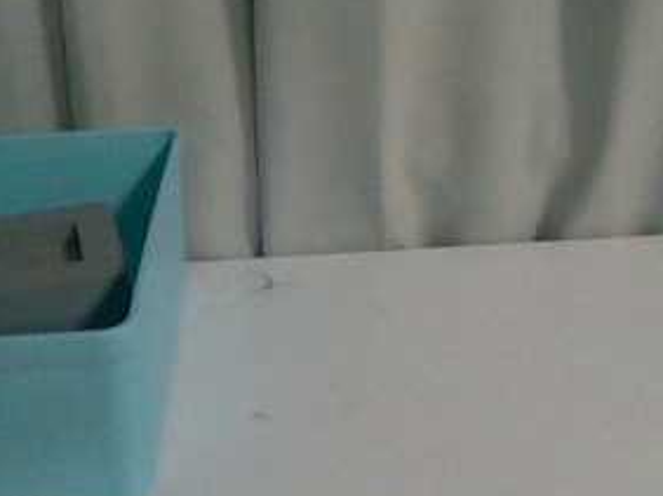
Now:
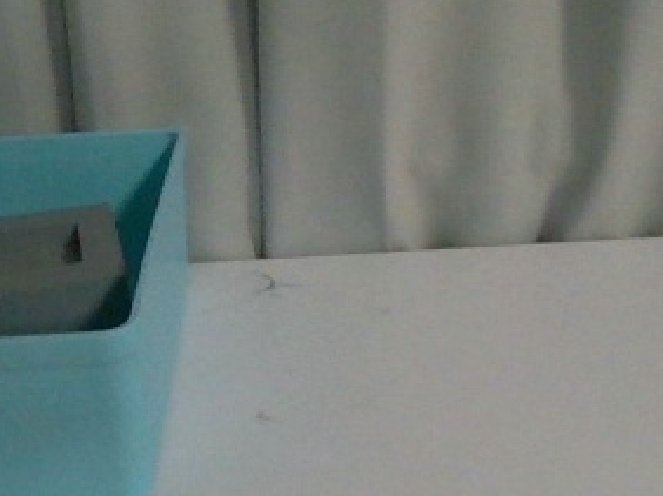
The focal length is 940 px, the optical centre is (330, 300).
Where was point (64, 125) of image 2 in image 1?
[61, 124]
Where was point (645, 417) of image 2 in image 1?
[644, 414]
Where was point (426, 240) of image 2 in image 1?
[424, 239]
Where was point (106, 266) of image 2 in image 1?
[106, 265]
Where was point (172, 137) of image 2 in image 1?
[169, 136]
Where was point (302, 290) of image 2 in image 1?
[300, 289]
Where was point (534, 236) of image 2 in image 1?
[532, 234]
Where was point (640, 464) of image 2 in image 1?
[640, 461]
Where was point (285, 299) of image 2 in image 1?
[284, 298]
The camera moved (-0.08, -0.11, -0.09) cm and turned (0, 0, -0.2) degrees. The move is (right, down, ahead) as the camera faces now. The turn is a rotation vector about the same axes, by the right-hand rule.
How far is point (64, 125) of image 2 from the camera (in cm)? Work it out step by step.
In image 1: (61, 124)
Lens distortion: small
Corrected for the turn = (61, 124) rotated by (0, 0, 0.2) degrees = (62, 123)
Shift in x = 62 - 64 = -2 px, too small to triangulate
Depth ~ 58.7 cm
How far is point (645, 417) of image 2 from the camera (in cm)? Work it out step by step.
In image 1: (644, 414)
Lens distortion: small
Corrected for the turn = (644, 414) rotated by (0, 0, 0.2) degrees = (644, 415)
Shift in y = 415 - 417 = -2 px, too small to triangulate
Depth ~ 49.0 cm
